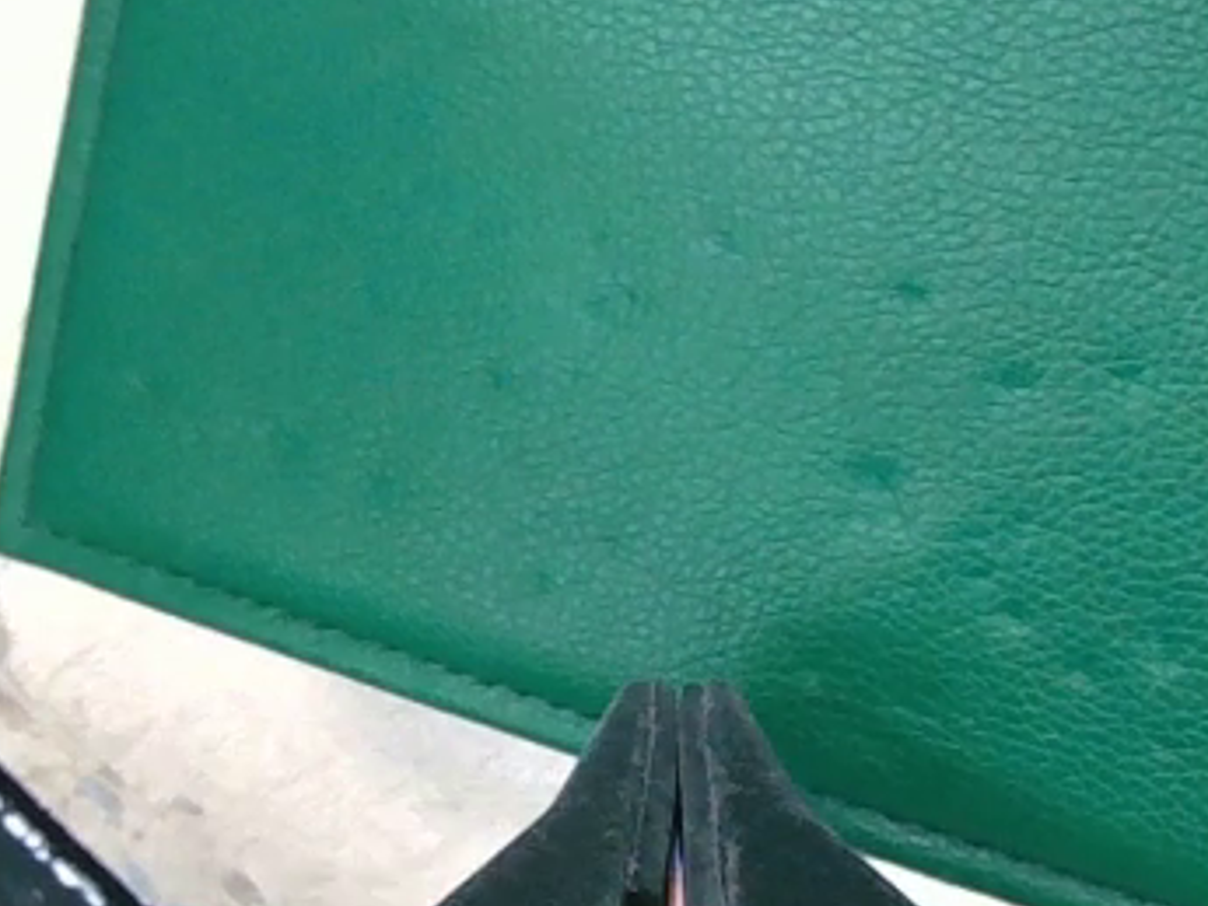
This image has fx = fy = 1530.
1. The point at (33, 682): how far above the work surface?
Relative to the work surface, the height of the point at (33, 682) is 0 mm.
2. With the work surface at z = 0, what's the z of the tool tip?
To bring its tips level with the work surface, the hand must descend 112 mm.
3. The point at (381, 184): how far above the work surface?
The point at (381, 184) is 94 mm above the work surface.
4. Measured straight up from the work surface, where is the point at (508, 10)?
Relative to the work surface, the height of the point at (508, 10) is 95 mm.
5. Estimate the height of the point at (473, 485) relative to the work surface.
Measured up from the work surface, the point at (473, 485) is at 94 mm.
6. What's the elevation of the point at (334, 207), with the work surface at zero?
The point at (334, 207) is 94 mm above the work surface.
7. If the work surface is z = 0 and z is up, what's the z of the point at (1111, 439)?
Measured up from the work surface, the point at (1111, 439) is at 96 mm.
